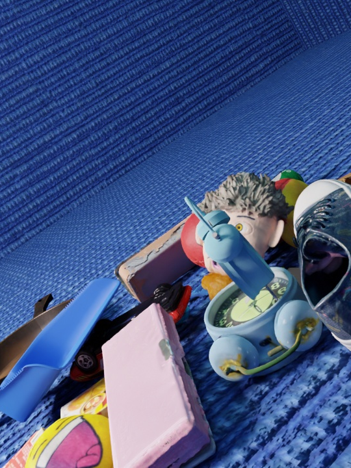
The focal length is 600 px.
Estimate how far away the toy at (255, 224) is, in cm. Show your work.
Edge pixels: (191, 261), (280, 189)
Physical span ~ 14.4 cm
Apparent span = sqrt((280 - 191)**2 + (261 - 189)**2) = 114 px
Distance = focal length * physical span / apparent span = 600 * 14.4 / 114 = 75.8 cm
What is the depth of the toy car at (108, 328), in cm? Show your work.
Edge pixels: (70, 371), (190, 286)
Physical span ~ 19.1 cm
Apparent span = sqrt((190 - 70)**2 + (371 - 286)**2) = 147 px
Distance = focal length * physical span / apparent span = 600 * 19.1 / 147 = 78.0 cm
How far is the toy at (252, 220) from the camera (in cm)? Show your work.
Edge pixels: (180, 235), (307, 185)
Physical span ~ 19.6 cm
Apparent span = sqrt((307 - 180)**2 + (235 - 185)**2) = 136 px
Distance = focal length * physical span / apparent span = 600 * 19.6 / 136 = 86.5 cm
